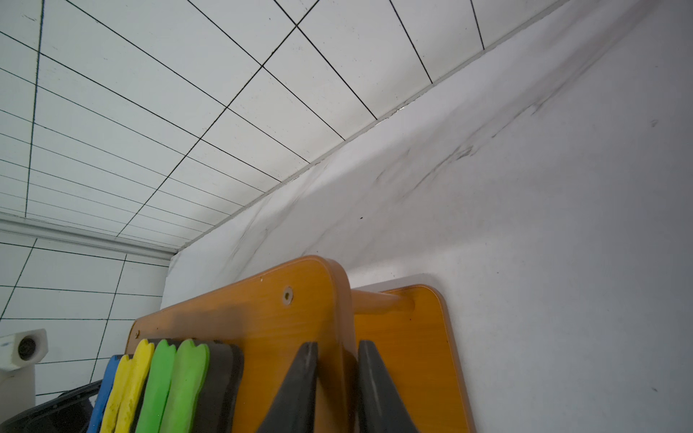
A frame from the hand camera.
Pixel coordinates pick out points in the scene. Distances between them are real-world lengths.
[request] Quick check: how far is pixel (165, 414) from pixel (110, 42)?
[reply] Straight line: 325 mm.
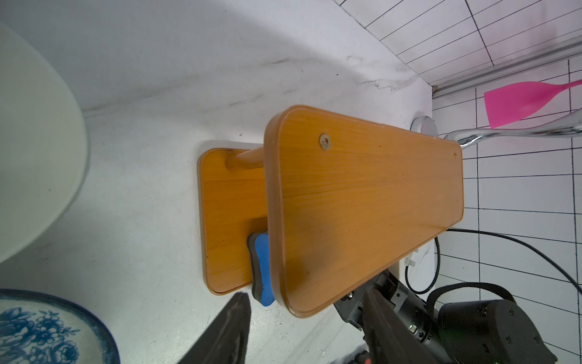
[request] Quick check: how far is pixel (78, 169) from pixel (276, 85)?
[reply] Straight line: 208 mm.
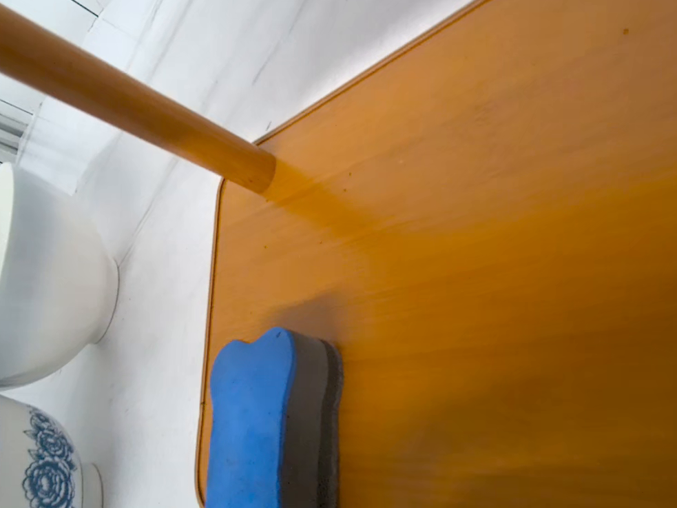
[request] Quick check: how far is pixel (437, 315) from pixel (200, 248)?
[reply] Straight line: 148 mm.
